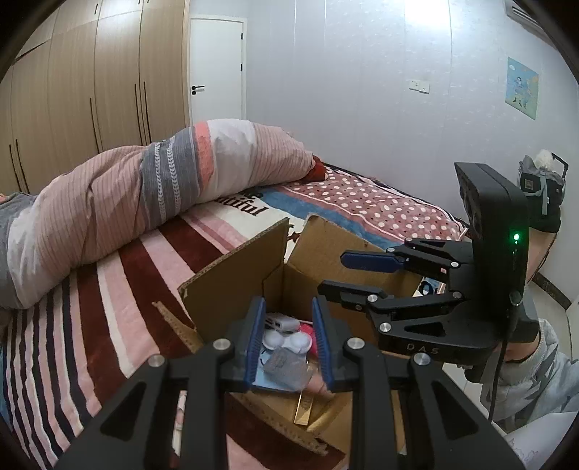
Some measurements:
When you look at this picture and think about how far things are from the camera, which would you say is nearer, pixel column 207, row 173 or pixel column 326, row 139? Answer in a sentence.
From the camera's viewpoint, the closer of pixel column 207, row 173 and pixel column 326, row 139 is pixel column 207, row 173.

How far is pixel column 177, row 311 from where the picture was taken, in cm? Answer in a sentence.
The depth of pixel column 177, row 311 is 33.0 centimeters.

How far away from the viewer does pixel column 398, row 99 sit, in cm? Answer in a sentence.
The distance between the lens and pixel column 398, row 99 is 135.8 centimeters.

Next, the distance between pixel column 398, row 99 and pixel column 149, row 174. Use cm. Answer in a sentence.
In the real scene, pixel column 398, row 99 and pixel column 149, row 174 are separated by 184.1 centimeters, point to point.

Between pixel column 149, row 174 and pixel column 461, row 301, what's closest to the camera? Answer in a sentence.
Measured from the camera, the closer of pixel column 149, row 174 and pixel column 461, row 301 is pixel column 461, row 301.

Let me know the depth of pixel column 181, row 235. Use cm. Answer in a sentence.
Pixel column 181, row 235 has a depth from the camera of 50.6 centimeters.

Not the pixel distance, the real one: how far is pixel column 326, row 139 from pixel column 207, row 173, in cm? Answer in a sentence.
Measured in 3D, the distance from pixel column 326, row 139 to pixel column 207, row 173 is 189.7 centimeters.

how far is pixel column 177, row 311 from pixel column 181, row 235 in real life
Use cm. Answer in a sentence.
The estimated distance from pixel column 177, row 311 to pixel column 181, row 235 is 23.4 centimeters.

